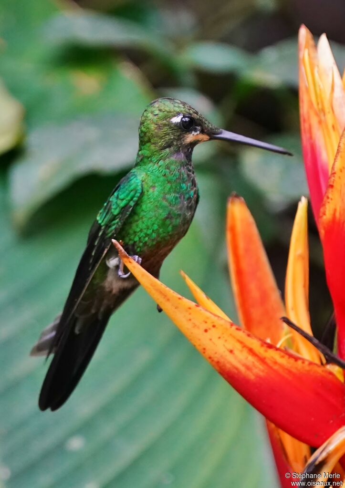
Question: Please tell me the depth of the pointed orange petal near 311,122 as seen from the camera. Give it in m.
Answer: 0.292 meters.

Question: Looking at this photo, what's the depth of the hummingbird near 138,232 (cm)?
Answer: 29.9 centimeters.

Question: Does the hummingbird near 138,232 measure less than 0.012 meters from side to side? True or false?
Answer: False.

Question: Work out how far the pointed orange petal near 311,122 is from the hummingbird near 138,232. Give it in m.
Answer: 0.067 meters.

